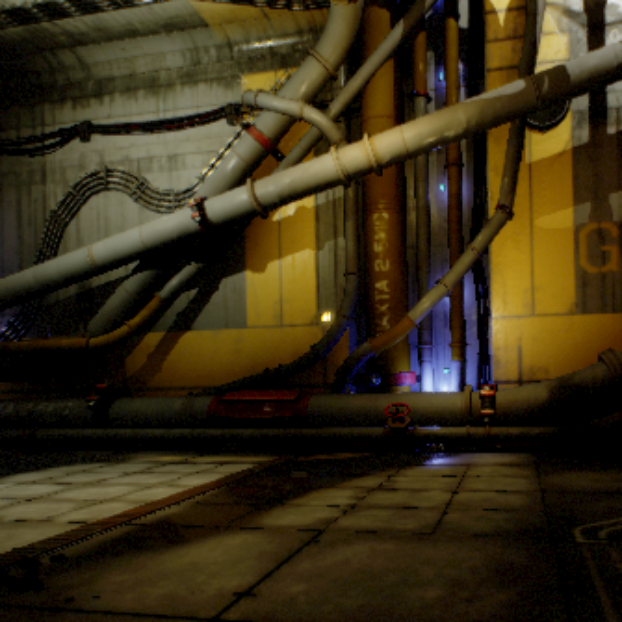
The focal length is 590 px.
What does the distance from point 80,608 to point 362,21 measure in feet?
33.2

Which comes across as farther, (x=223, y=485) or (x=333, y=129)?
(x=333, y=129)

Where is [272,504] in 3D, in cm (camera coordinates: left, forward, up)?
(30, 486, -162)

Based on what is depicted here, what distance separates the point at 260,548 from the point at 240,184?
313 inches

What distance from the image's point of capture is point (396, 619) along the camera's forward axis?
2.36 metres

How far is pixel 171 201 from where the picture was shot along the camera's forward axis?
37.9 feet

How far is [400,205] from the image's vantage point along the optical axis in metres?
10.1

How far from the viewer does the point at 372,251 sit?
998cm

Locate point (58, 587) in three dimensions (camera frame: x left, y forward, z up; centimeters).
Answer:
(126, 308, -142)

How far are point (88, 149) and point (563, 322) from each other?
9.31m

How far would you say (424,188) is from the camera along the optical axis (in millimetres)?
10088

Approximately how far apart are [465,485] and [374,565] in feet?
8.00

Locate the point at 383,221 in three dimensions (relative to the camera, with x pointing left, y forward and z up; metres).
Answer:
(-1.25, 9.96, 1.42)

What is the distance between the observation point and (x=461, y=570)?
9.54 feet

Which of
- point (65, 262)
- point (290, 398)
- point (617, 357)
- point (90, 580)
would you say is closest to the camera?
point (90, 580)

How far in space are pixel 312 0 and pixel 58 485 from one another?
818 cm

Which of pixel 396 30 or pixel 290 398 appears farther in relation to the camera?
pixel 396 30

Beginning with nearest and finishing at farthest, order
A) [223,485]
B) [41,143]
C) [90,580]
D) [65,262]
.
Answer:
1. [90,580]
2. [223,485]
3. [65,262]
4. [41,143]

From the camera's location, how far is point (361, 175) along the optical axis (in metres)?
9.38

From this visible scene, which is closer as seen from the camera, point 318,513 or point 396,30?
point 318,513

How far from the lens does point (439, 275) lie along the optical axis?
33.6 feet

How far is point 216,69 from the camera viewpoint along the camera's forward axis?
456 inches

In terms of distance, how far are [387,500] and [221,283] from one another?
23.0 feet
